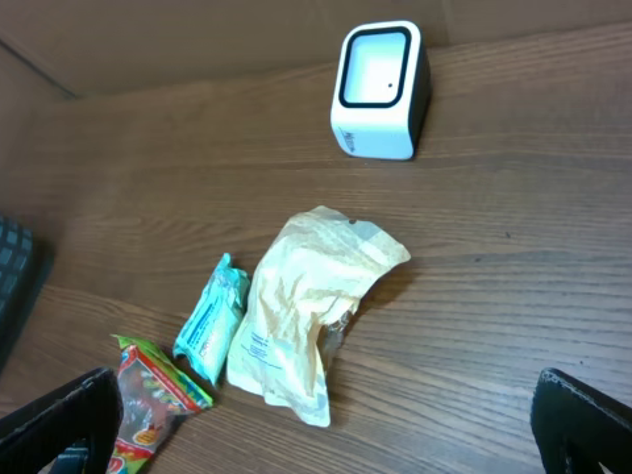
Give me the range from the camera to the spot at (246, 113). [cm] 62.6 cm
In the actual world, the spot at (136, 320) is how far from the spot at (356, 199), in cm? 32.2 cm
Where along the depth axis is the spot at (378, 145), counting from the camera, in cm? 46.5 cm
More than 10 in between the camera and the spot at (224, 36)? Yes
